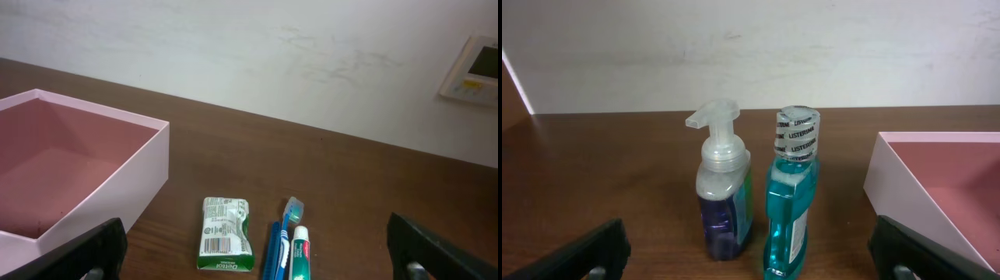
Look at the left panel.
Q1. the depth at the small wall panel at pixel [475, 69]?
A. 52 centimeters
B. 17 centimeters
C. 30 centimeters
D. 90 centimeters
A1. A

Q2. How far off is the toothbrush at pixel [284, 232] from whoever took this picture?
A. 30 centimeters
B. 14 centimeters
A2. A

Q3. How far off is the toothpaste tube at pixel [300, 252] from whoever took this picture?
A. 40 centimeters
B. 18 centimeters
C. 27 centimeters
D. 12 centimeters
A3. C

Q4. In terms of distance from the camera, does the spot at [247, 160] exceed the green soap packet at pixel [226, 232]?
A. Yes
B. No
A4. A

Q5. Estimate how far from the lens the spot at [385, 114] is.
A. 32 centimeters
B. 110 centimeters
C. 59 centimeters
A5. C

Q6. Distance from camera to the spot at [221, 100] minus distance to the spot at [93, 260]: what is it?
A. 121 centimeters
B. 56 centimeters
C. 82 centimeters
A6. B

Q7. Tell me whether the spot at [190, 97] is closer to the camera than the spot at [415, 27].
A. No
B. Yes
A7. A

